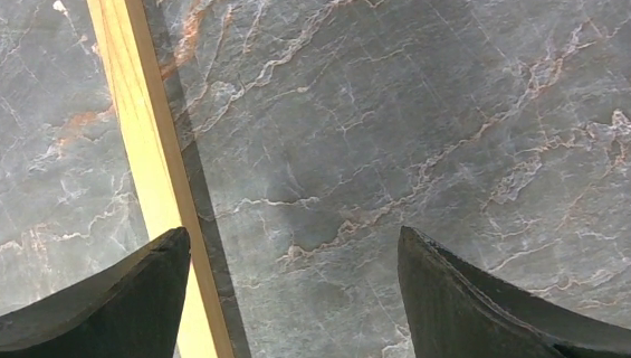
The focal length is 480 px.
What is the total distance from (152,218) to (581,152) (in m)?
0.16

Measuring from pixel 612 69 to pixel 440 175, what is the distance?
0.07 metres

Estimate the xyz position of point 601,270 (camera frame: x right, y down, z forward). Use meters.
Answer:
(0.102, 0.033, 0.175)

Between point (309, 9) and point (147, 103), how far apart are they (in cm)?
7.2

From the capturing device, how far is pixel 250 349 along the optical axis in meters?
0.20

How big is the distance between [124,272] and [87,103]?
123 millimetres

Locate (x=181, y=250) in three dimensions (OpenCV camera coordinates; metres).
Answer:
(-0.039, 0.021, 0.138)

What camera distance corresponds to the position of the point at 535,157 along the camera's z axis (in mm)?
175

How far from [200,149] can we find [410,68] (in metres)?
0.09

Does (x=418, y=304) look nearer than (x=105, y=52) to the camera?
Yes

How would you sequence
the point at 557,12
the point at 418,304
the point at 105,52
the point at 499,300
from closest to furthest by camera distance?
the point at 499,300
the point at 418,304
the point at 557,12
the point at 105,52

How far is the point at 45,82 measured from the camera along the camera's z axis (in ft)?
0.67

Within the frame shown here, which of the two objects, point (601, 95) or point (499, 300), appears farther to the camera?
point (601, 95)

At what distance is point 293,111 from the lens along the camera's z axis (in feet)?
0.61

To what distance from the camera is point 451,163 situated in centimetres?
18.0

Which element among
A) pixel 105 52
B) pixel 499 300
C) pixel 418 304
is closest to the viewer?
pixel 499 300

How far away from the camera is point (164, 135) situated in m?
0.19

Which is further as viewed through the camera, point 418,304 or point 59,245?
point 59,245

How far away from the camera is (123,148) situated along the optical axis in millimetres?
199

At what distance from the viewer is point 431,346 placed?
11.4cm

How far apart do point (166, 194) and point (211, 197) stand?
0.02m

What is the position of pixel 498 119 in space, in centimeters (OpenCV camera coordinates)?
(6.6, -2.2, 17.6)

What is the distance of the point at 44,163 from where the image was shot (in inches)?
8.10
